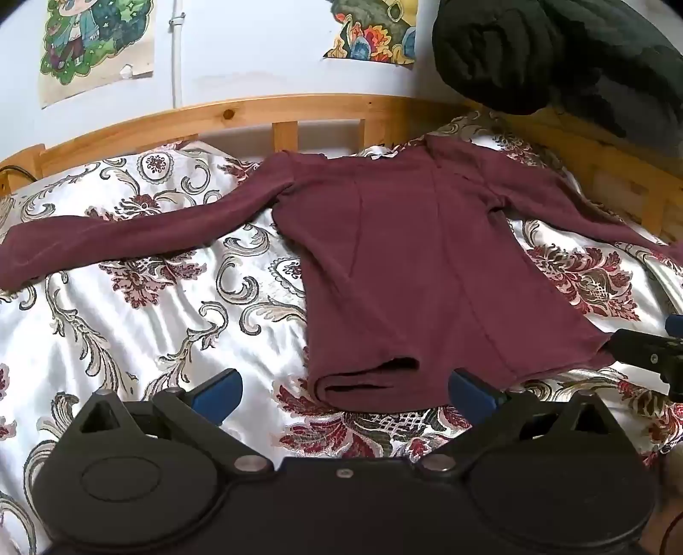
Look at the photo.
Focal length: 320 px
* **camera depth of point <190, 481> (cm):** 4.9
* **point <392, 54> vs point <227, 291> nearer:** point <227, 291>
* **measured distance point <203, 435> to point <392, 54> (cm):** 80.6
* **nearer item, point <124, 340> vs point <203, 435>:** point <203, 435>
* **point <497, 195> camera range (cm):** 45.9
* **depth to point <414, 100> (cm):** 60.8
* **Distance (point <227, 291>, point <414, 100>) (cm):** 58.4
